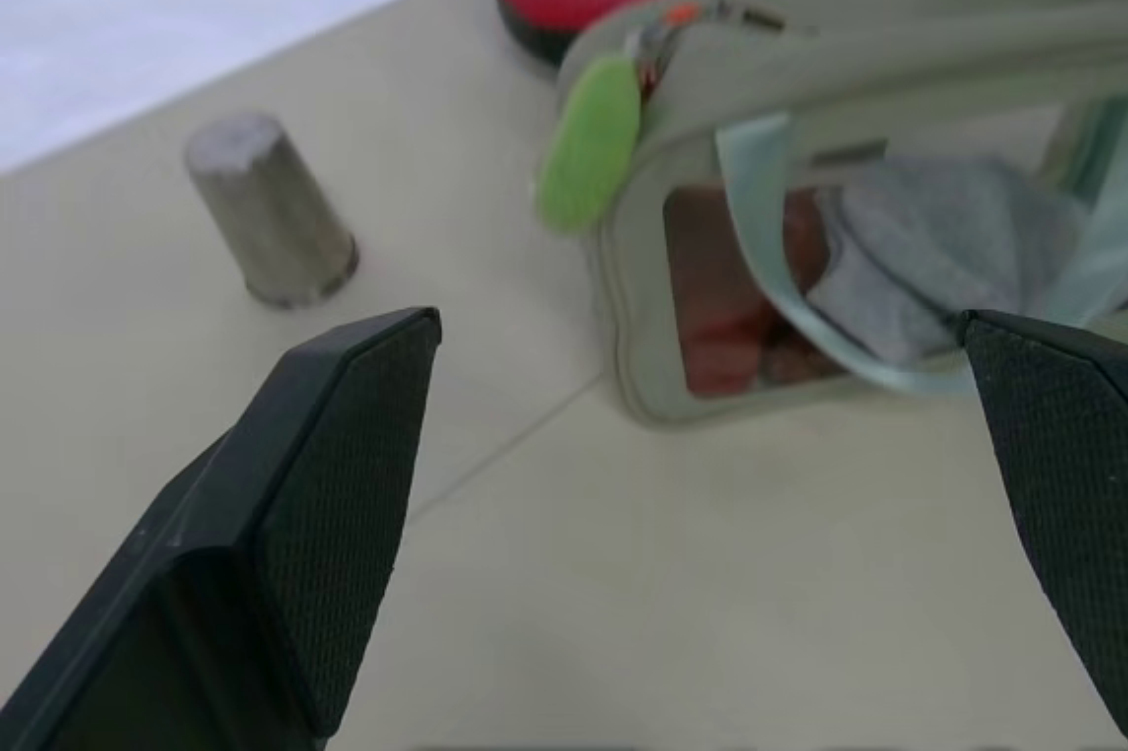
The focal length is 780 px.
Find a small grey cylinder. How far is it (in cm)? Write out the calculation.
Position in the image: (271, 205)
Edge pixels: (225, 117), (320, 301)
Size in pixels = sqrt((320 - 225)**2 + (301 - 117)**2) = 207 px
Actual size ~ 10.0 cm
Distance = focal length * actual size / size in pixels = 780 * 10.0 / 207 = 37.7 cm
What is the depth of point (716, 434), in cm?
32.7
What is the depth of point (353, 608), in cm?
7.3
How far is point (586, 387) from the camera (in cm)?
34.8
